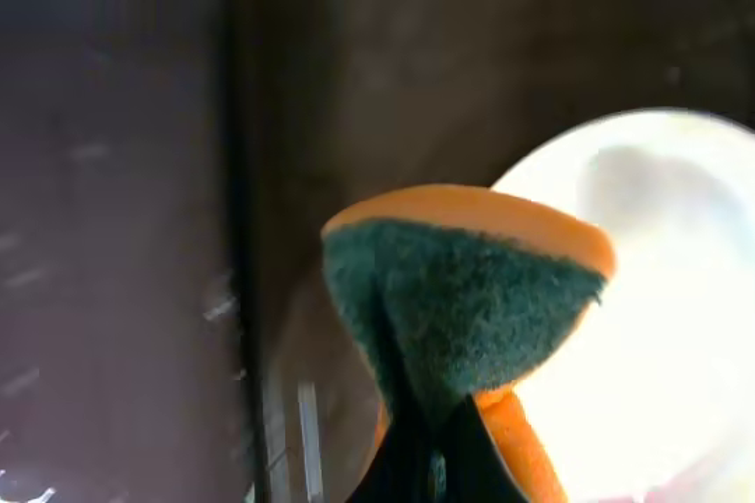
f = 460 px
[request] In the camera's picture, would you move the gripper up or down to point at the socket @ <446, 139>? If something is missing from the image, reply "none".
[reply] none
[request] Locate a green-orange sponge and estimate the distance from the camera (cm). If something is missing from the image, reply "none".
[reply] <463, 302>, 8.7 cm
